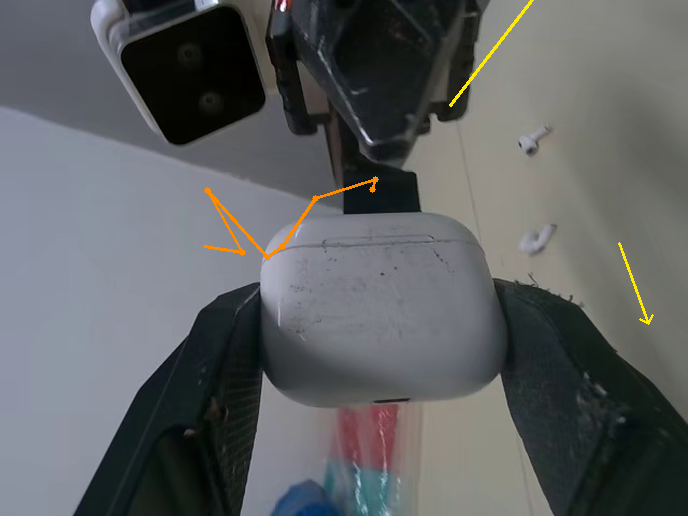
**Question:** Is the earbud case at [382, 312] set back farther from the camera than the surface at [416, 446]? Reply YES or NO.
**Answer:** NO.

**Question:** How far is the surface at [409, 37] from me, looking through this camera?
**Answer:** Close to 2.8 inches.

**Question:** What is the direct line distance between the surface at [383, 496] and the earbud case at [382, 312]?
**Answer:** I get 16.3 inches.

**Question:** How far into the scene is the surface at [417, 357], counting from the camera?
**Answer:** Roughly 3.3 inches from the viewpoint.

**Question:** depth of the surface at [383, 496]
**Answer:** It's roughly 16.7 inches from the lens.

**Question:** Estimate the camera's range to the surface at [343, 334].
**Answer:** Roughly 3.3 inches.

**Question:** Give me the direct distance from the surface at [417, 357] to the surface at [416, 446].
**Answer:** Looks like 15.2 inches.

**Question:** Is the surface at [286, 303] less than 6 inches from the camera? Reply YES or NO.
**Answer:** YES.

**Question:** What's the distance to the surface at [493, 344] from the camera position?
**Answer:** Close to 3.4 inches.

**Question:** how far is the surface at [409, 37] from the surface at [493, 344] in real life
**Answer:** Somewhere around 2.4 inches.

